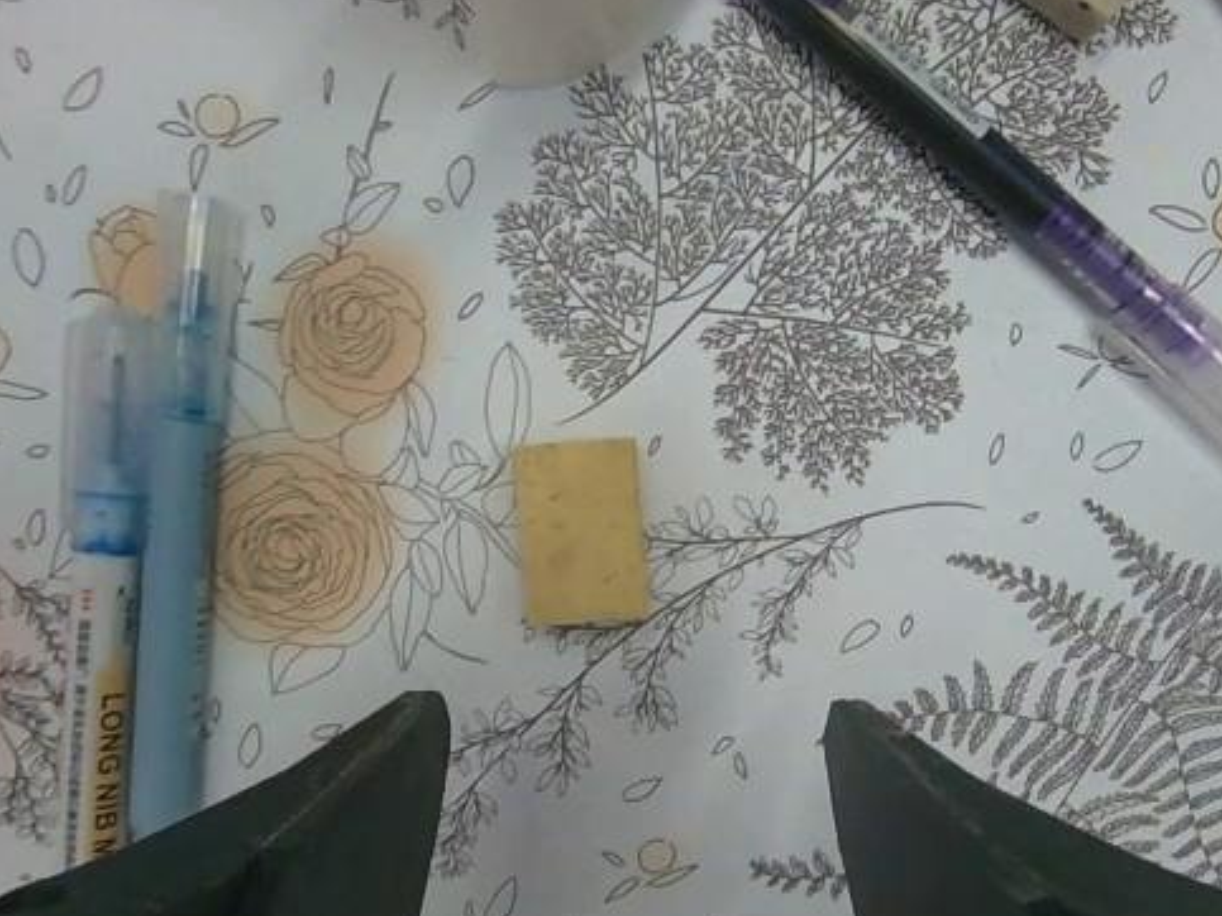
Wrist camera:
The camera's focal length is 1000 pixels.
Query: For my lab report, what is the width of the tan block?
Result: 22 mm
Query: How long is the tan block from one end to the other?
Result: 32 mm
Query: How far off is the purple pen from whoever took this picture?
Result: 175 mm
